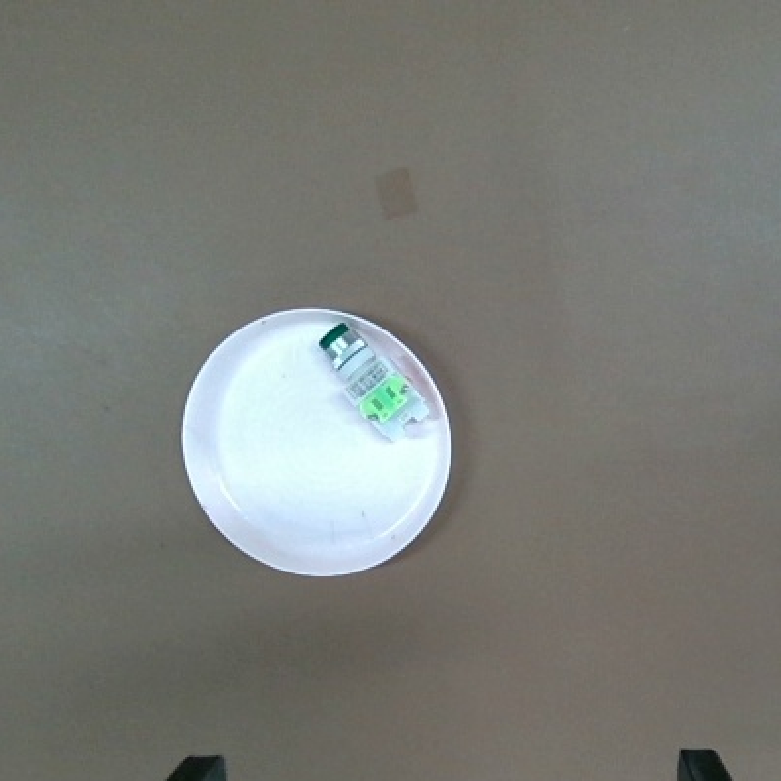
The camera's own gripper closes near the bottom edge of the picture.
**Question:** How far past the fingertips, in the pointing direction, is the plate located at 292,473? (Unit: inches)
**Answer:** 15.0 in.

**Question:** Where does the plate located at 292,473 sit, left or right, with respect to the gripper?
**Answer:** Left.

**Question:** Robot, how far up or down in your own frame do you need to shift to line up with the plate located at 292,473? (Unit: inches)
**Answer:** Up: 1.3 in.

